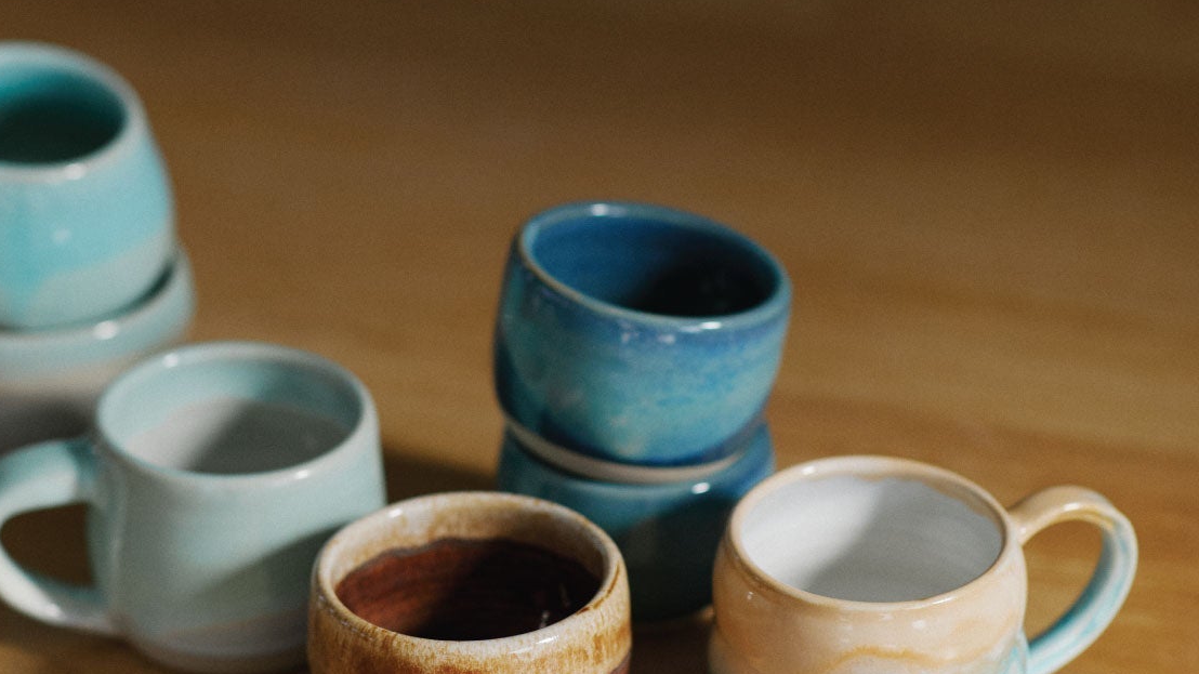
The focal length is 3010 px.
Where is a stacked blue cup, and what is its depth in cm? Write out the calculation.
Location: (641, 383)
Endpoints: (619, 202), (668, 618)
Apparent size = sqrt((668 - 619)^2 + (618 - 202)^2) = 419 px
Actual size: about 10.3 cm
Distance from the camera = focal length * actual size / apparent size = 3010 * 10.3 / 419 = 74.0 cm
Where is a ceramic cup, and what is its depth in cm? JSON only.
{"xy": [886, 639], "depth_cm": 66.8}
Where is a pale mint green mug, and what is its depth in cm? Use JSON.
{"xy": [194, 504], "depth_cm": 70.9}
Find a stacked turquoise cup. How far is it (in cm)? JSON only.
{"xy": [18, 246], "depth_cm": 78.5}
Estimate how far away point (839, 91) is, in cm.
106.7
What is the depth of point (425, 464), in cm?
82.9
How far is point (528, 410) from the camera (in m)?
0.741
